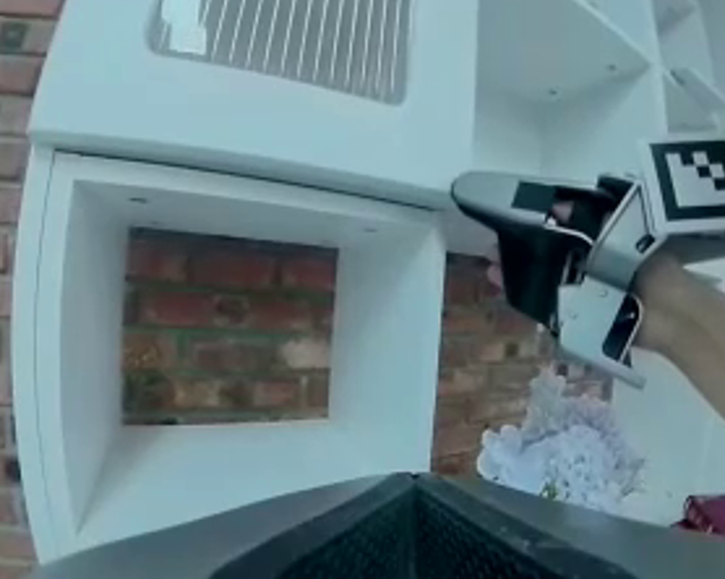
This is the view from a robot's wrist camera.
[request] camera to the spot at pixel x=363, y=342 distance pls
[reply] approx. 416 mm
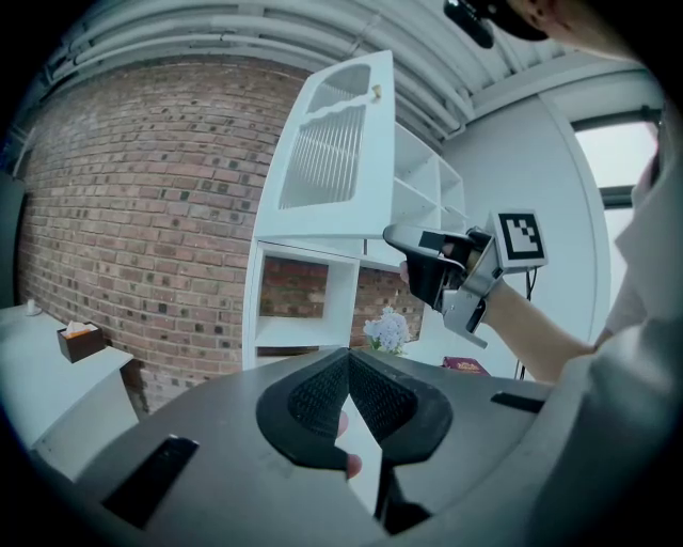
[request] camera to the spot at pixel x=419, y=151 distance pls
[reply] approx. 668 mm
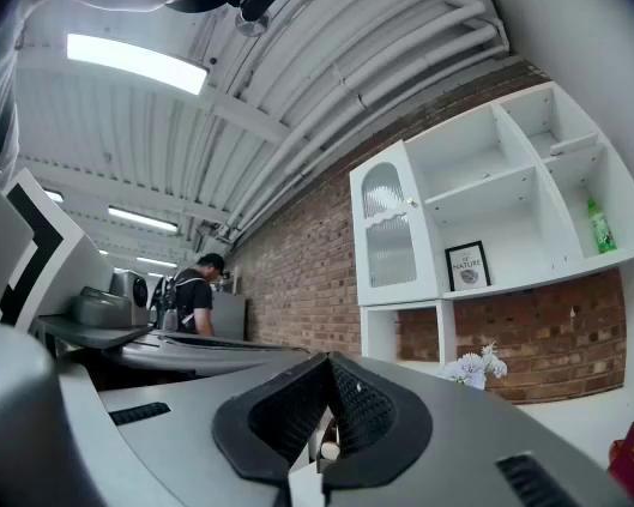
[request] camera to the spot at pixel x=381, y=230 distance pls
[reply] approx. 649 mm
